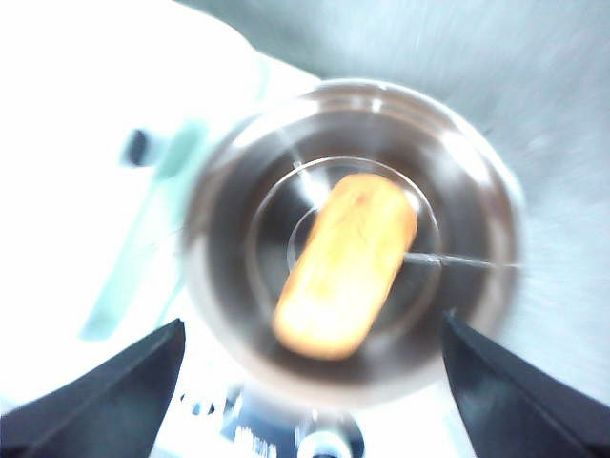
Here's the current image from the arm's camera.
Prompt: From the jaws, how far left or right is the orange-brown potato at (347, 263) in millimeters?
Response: 15 mm to the right

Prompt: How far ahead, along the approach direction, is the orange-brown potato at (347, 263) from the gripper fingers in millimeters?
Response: approx. 72 mm

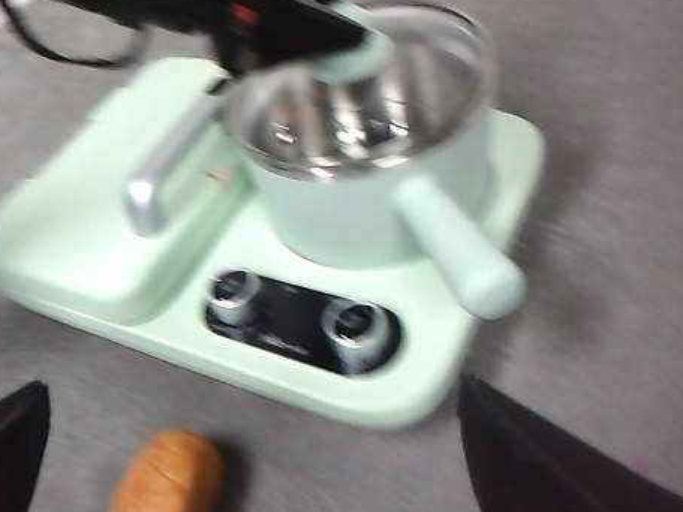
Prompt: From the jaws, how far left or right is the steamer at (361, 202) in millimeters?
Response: 61 mm to the right

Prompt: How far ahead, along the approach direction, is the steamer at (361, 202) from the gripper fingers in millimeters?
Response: approx. 258 mm

